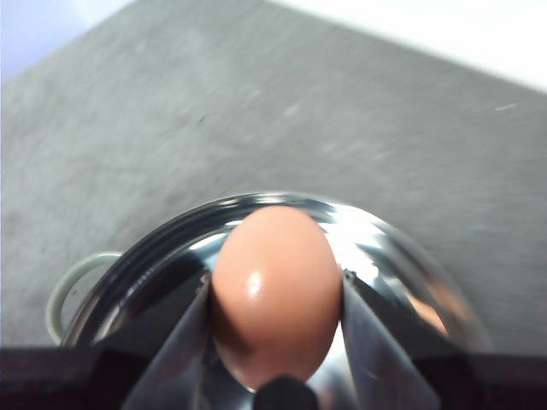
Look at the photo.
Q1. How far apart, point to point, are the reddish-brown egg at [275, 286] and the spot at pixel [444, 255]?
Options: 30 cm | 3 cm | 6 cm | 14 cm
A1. 30 cm

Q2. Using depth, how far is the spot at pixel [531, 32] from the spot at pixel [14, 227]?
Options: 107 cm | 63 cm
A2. 63 cm

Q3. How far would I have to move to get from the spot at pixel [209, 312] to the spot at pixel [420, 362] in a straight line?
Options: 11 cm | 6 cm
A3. 6 cm

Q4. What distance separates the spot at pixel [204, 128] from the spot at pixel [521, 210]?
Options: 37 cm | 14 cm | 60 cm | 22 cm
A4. 37 cm

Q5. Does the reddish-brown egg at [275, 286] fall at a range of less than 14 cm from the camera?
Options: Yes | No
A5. Yes

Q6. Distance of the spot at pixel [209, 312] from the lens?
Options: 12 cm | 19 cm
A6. 12 cm

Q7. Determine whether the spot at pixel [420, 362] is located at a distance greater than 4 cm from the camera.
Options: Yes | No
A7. Yes

